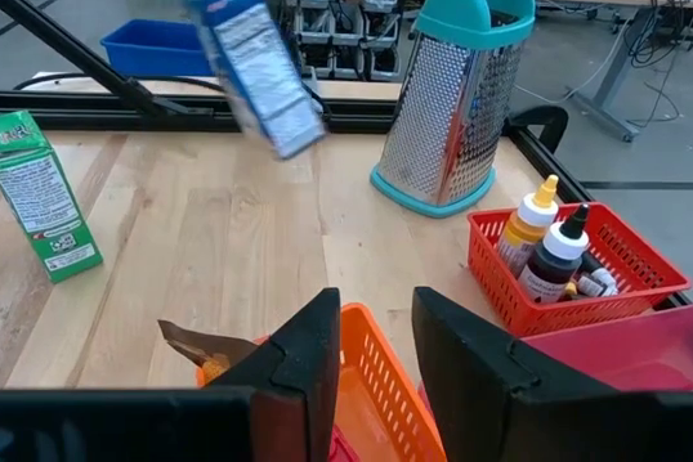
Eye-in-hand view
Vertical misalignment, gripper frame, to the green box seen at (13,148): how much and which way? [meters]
up 0.009 meters

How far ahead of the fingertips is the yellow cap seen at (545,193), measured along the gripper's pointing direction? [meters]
0.218 meters

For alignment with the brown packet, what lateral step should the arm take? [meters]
left 0.069 meters

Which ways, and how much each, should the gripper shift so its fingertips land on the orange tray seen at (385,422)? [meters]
right 0.023 meters; down 0.159 meters; forward 0.119 meters

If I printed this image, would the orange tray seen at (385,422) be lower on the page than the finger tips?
yes

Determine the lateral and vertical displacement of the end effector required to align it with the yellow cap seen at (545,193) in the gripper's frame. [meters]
right 0.153 meters; down 0.029 meters

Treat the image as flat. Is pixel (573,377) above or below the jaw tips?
below

